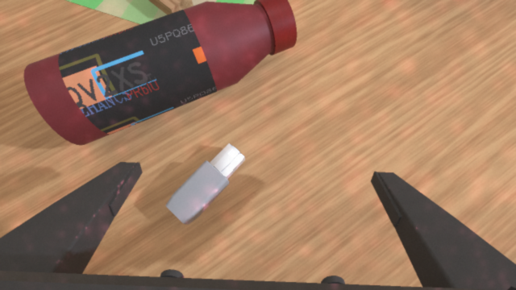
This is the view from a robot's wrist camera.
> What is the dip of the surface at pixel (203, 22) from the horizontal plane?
Roughly 6 degrees.
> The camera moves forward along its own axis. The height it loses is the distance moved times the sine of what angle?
Roughly 73 degrees.
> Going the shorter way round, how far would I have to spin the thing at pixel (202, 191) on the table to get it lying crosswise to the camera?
Roughly 49 degrees.
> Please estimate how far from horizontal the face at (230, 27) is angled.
Roughly 29 degrees.
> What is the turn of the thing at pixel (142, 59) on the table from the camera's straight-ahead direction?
Roughly 65 degrees.
